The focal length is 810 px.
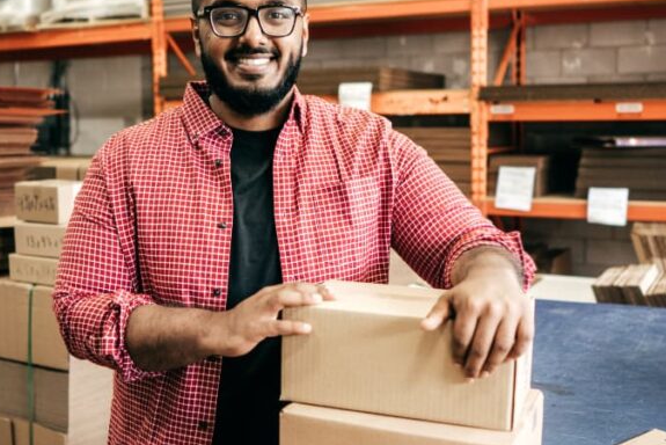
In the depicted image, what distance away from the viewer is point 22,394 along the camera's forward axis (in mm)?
3071

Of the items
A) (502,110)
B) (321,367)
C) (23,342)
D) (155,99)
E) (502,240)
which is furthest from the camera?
(155,99)

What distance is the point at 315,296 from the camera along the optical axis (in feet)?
3.52

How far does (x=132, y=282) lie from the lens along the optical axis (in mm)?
1528

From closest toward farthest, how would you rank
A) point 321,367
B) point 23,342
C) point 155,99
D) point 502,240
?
point 321,367
point 502,240
point 23,342
point 155,99

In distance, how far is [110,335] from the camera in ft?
4.32

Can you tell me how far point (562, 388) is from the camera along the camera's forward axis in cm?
175

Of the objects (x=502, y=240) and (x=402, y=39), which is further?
(x=402, y=39)

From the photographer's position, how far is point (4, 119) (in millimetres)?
3673

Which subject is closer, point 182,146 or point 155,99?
point 182,146

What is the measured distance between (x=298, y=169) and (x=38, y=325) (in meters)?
1.81

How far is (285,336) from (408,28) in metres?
3.86

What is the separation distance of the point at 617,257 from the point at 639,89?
126 cm

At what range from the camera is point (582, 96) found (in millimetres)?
3377

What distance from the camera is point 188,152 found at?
153 cm

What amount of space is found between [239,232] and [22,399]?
77.2 inches

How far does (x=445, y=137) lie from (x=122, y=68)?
286cm

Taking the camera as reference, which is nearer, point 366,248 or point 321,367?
point 321,367

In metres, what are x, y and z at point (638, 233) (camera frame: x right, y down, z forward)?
(1.30, 0.05, 3.41)

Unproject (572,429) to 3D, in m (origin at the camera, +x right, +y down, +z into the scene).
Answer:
(0.45, 0.39, 1.52)

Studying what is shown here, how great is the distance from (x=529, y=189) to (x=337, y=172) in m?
2.30

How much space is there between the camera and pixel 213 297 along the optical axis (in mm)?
1469

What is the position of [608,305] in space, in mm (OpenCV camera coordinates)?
(853, 256, 2486)
